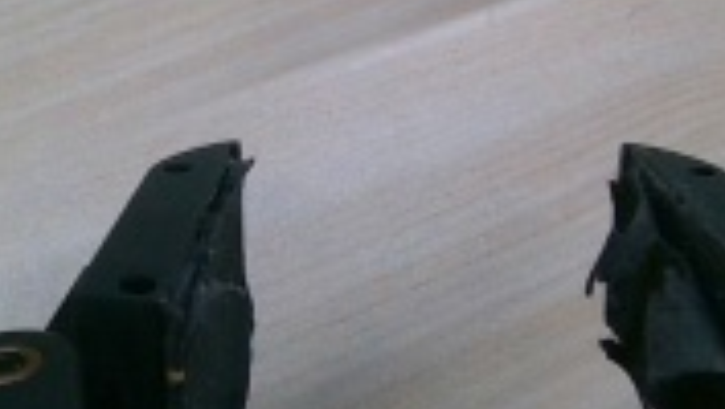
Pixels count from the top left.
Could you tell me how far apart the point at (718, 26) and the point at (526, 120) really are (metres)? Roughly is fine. 0.05 metres
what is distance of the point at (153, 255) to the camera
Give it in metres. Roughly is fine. 0.08 metres
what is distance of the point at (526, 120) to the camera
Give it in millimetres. 168 millimetres
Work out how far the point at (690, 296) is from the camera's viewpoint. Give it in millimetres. 86 millimetres
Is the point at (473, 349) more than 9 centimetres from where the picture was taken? Yes
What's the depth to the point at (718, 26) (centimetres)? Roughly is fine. 19 centimetres
